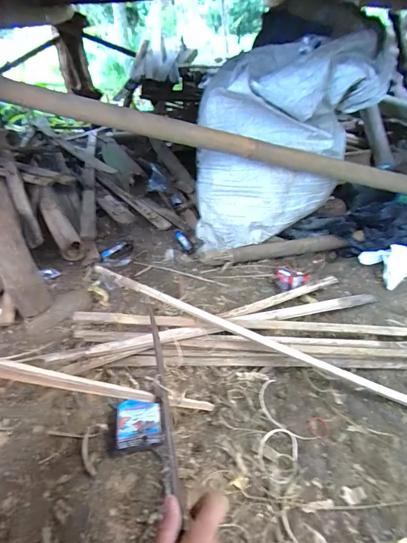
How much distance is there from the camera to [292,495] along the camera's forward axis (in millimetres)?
453

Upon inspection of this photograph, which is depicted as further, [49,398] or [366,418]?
[49,398]

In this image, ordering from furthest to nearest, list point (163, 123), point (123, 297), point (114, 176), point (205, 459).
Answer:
point (114, 176)
point (123, 297)
point (163, 123)
point (205, 459)

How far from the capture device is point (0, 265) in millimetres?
641

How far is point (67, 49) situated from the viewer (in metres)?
1.859

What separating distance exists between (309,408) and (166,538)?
0.325 metres

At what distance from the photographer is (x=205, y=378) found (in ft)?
1.923

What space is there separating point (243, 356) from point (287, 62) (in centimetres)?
62.0

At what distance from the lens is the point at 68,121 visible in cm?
199.5

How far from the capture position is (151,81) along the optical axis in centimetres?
158.0

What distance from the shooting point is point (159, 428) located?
515 millimetres

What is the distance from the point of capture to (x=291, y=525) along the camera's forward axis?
43.0 cm

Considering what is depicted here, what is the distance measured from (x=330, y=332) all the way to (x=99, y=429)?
1.506 ft

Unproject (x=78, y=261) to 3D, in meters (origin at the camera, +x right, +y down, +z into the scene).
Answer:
(-0.325, -0.026, 0.835)

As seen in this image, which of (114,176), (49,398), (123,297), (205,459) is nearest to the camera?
(205,459)

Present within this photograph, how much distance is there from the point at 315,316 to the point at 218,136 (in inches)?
17.23

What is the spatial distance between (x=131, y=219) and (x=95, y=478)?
65.4 centimetres

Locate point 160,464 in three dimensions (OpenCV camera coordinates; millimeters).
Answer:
(-66, 293, 489)

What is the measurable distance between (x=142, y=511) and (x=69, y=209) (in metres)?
0.810

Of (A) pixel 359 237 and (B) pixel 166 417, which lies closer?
(B) pixel 166 417

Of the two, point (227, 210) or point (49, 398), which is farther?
point (227, 210)

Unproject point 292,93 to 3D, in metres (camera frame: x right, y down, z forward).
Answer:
(0.184, -0.367, 0.670)

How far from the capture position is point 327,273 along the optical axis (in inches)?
31.89
